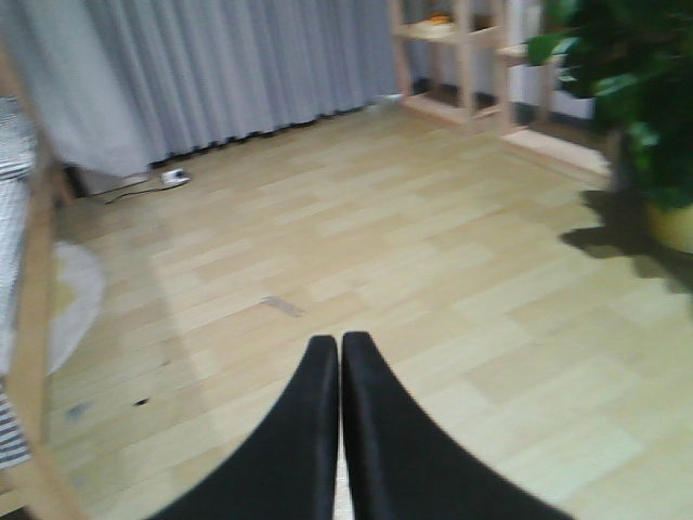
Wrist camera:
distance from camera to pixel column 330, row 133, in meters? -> I'd estimate 3.194 meters.
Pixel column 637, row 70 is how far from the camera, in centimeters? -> About 137.4 centimeters.
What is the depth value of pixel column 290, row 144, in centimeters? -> The depth is 312.5 centimeters.
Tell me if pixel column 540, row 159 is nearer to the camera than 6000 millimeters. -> Yep
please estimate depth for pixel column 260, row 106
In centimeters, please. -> Approximately 321.3 centimeters.
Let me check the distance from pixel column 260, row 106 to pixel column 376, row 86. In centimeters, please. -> Somewhere around 78.3 centimeters.
